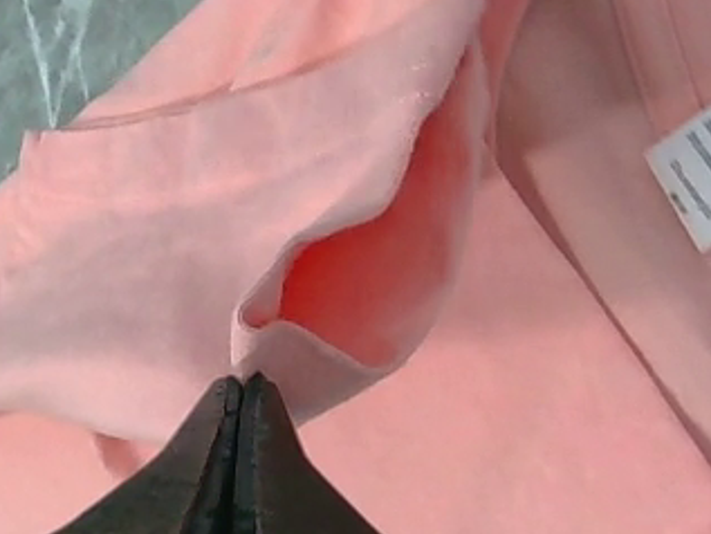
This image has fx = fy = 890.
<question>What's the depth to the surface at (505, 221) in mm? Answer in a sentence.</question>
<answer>The distance between the camera and the surface at (505, 221) comes out to 225 millimetres.</answer>
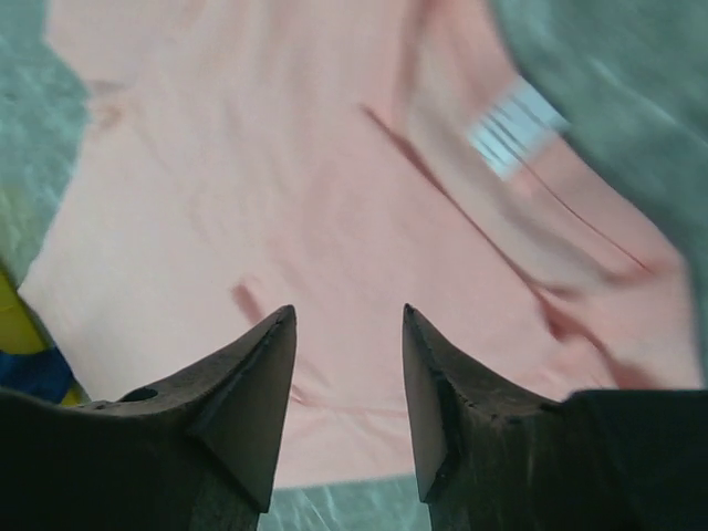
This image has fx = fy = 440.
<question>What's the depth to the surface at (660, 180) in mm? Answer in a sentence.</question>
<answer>The distance between the camera and the surface at (660, 180) comes out to 169 millimetres.</answer>
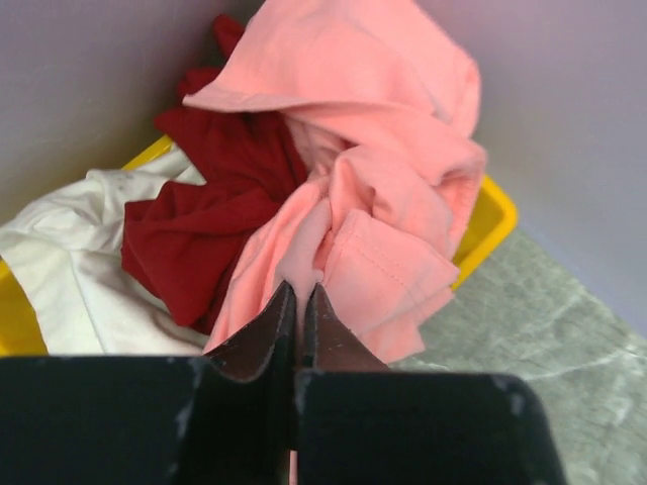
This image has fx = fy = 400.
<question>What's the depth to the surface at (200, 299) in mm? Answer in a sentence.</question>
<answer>The distance between the camera and the surface at (200, 299) comes out to 215 millimetres.</answer>
